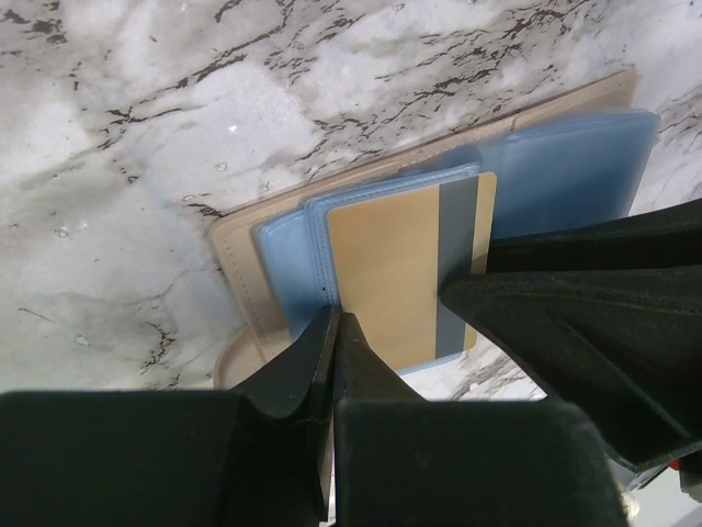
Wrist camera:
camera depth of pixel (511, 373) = 26 cm.
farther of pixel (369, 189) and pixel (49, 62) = Pixel (369, 189).
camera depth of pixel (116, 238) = 11 cm.
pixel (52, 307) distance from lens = 11 cm.
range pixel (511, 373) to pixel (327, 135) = 20 cm.
